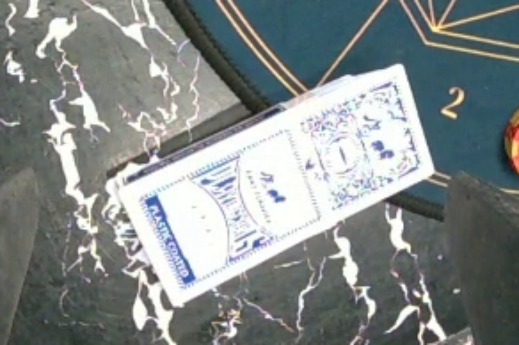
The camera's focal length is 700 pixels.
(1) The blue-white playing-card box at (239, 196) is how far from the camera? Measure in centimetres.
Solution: Roughly 33.2 centimetres from the viewpoint.
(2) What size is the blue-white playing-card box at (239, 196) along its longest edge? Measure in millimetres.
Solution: Roughly 149 millimetres at its longest.
